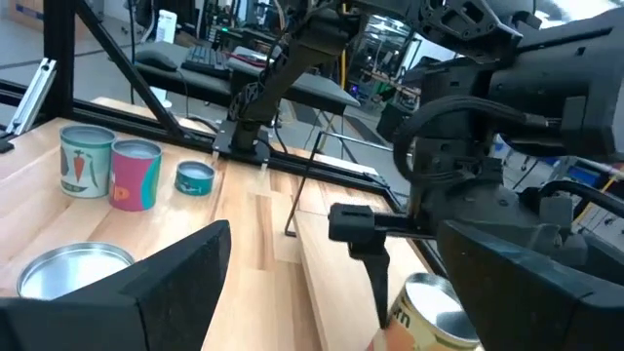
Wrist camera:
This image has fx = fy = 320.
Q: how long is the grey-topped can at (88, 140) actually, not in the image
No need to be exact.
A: 10 centimeters
